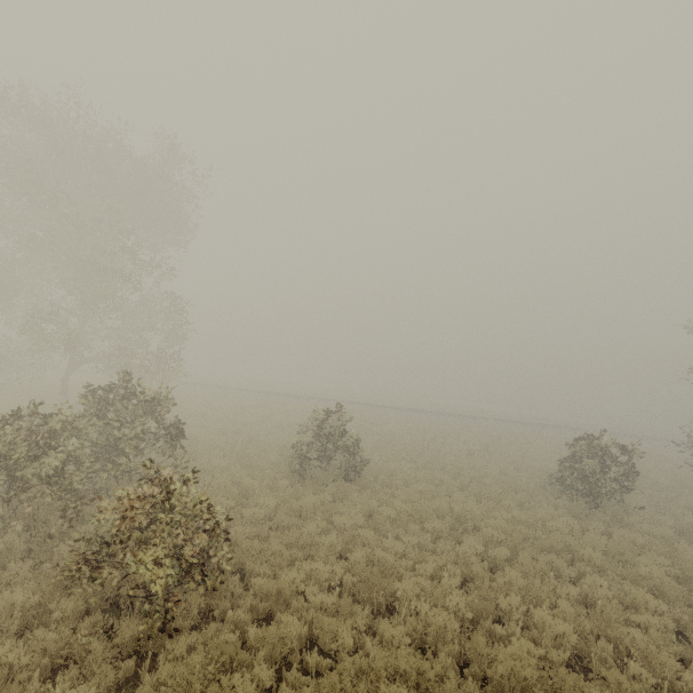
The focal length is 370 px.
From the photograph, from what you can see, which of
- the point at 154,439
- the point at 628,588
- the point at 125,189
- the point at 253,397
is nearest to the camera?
the point at 628,588

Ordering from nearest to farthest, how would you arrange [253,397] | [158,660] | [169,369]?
[158,660] → [169,369] → [253,397]

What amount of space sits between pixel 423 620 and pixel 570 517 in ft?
27.3

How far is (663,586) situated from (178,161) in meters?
29.5

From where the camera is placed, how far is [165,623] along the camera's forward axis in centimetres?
555

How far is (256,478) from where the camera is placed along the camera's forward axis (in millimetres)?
12959

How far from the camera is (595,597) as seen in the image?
832 centimetres

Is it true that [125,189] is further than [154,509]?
Yes

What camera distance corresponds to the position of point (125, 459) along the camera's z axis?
9803 millimetres

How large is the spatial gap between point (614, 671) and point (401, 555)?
4597 mm

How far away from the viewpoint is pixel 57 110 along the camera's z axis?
65.5 ft

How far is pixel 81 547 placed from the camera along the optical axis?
602 cm

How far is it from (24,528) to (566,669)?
36.4 feet

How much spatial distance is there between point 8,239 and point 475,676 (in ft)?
100

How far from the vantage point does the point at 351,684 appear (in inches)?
211

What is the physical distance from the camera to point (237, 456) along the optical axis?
51.2 ft

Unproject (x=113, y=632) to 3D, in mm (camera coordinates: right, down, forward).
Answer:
(-3513, 4345, 5537)

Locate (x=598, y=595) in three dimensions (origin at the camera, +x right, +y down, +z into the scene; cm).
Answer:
(547, 542, 788)

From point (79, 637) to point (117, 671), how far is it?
27.9 inches

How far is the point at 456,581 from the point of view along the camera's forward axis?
26.9 ft

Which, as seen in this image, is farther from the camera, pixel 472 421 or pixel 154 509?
pixel 472 421

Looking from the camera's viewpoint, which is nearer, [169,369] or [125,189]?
[125,189]
